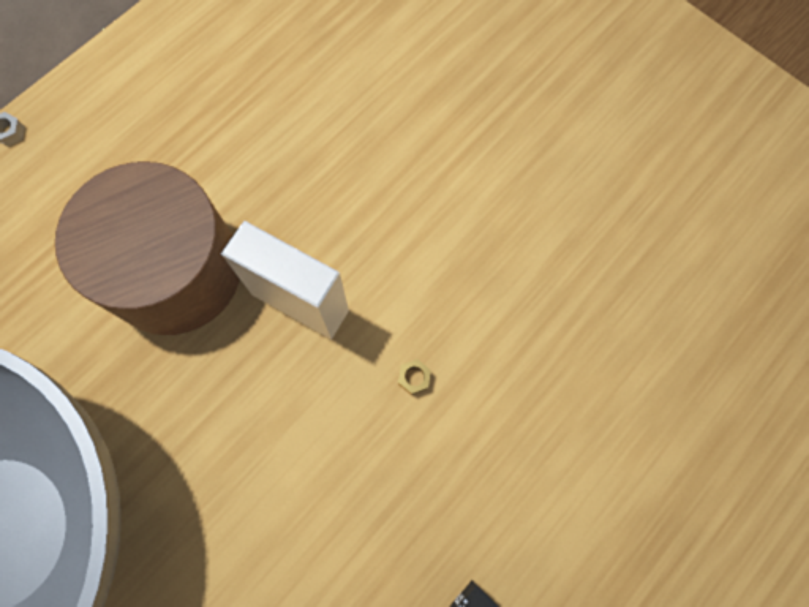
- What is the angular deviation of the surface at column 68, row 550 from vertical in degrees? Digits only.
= 54
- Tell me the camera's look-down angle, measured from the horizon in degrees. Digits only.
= 74
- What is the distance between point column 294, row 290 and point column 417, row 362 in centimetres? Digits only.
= 6.8
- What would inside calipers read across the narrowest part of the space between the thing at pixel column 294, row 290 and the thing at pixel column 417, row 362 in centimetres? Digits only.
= 3.2
